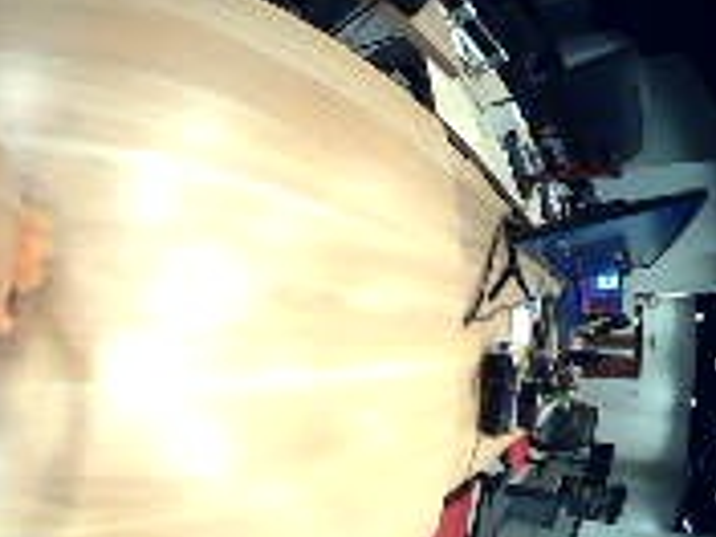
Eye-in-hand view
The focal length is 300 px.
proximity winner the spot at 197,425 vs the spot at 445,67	the spot at 197,425
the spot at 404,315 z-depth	37.3 centimeters
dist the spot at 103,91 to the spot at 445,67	52.3 centimeters
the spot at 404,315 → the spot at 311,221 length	16.7 centimeters
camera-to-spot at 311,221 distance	28.3 centimeters
